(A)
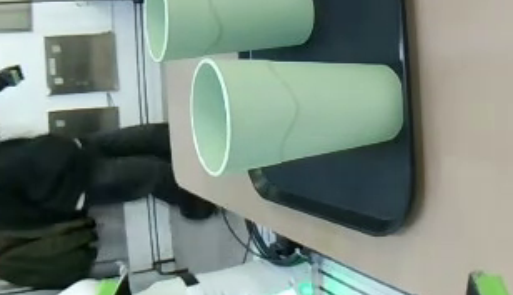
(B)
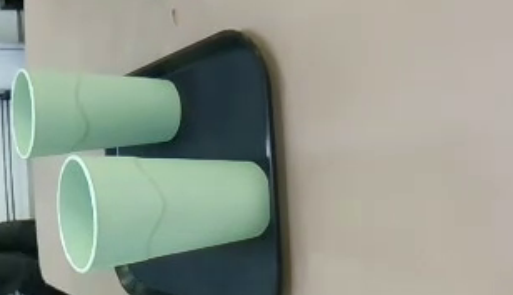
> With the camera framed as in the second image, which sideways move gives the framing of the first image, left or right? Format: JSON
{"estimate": "left"}
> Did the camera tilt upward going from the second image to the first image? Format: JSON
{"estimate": "no"}
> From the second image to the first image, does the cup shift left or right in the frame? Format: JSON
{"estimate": "right"}
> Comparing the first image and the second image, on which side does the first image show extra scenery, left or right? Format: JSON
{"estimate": "left"}
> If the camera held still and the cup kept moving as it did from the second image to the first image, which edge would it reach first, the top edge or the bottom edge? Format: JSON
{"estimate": "the top edge"}
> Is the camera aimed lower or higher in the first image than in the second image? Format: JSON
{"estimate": "lower"}
